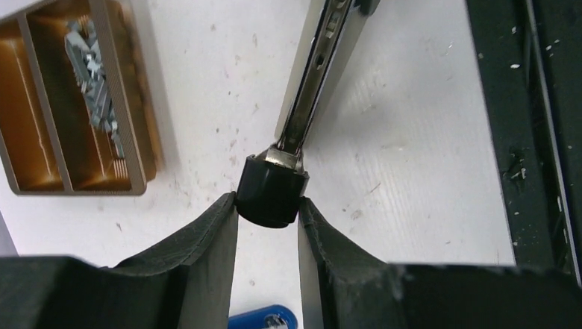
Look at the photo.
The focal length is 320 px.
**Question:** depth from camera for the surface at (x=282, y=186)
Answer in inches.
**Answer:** 5.1 in.

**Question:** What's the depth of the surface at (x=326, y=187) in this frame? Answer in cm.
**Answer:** 28.7 cm.

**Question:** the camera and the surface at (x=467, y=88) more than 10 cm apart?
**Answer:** Yep.

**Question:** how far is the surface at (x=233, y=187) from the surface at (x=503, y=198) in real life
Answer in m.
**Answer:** 0.229 m.

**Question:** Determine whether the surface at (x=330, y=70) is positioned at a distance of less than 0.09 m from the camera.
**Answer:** Nope.

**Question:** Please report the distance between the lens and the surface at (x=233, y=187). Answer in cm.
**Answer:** 32.5 cm.

